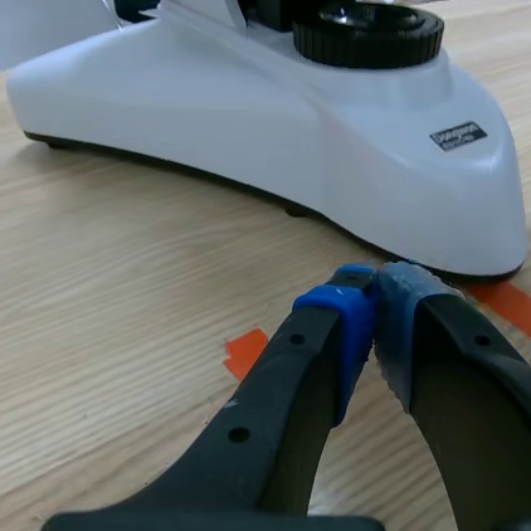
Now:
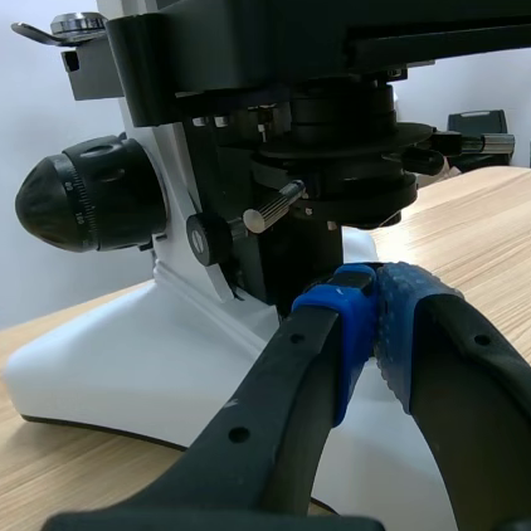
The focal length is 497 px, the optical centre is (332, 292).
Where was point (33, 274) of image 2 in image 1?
out of view
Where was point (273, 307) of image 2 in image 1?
[289, 33]
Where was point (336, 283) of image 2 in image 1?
on the gripper
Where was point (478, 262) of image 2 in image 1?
[474, 71]
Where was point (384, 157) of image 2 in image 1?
out of view
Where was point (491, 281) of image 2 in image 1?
[483, 87]
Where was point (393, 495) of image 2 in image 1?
[380, 183]
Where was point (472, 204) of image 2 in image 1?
[477, 23]
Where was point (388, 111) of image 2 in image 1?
out of view
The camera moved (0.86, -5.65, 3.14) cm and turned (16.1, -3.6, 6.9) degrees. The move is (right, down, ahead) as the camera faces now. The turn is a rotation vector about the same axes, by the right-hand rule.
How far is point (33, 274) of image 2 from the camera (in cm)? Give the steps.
Match in image 1: out of view, so can't triangulate
Depth ≈ 116.9 cm
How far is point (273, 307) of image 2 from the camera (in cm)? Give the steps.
Match in image 1: (289, 33)
Lens distortion: small
With the camera's turn undone = (289, 33) rotated by (-16.1, 3.6, -6.9) degrees = (303, 196)
Parallax in y = 196 - 307 = -111 px
Pixels from centre = 196 - 292 = -96 px
Depth = (focal length × move down - pixels from centre × move ahead) / parallax = (497 × (-5.65) - (-96) × 3.14) / (-111) = (-2808.05 - (-301.44)) / (-111) = -2506.61 / (-111) = 22.6 cm
